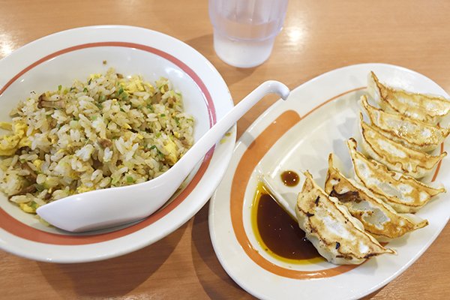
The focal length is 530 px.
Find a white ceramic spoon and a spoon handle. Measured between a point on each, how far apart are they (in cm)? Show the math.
White ceramic spoon: at (148, 190), depth ≈ 30.2 cm
Spoon handle: at (227, 124), depth ≈ 32.7 cm
Difference in the image plane ≈ 5.9 cm
Depth difference = 32.7 - 30.2 = 2.5 cm
Straight-line distance = √(difference in the image plane² + depth difference²) = √(5.9² + 2.5²) = 6.4 cm
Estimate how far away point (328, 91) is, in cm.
42.7
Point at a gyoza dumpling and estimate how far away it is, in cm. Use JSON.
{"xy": [370, 208], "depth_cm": 35.5}
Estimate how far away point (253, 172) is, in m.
0.381
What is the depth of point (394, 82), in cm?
43.7
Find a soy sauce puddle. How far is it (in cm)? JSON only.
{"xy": [280, 231], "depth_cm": 35.8}
